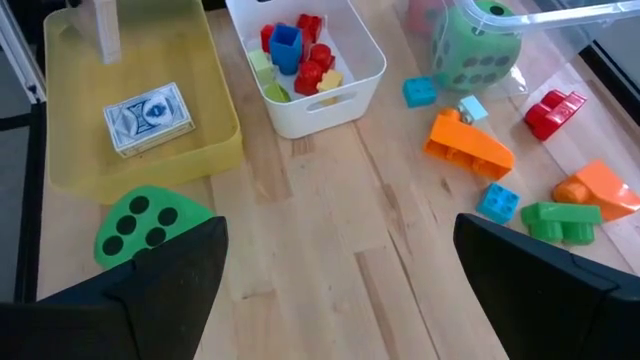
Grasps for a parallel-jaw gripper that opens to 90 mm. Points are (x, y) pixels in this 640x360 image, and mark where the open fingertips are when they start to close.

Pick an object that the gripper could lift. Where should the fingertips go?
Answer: [[544, 195], [570, 261]]

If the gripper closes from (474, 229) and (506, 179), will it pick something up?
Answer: No

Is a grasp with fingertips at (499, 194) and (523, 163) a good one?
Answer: No

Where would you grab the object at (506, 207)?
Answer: [[469, 227], [519, 186]]

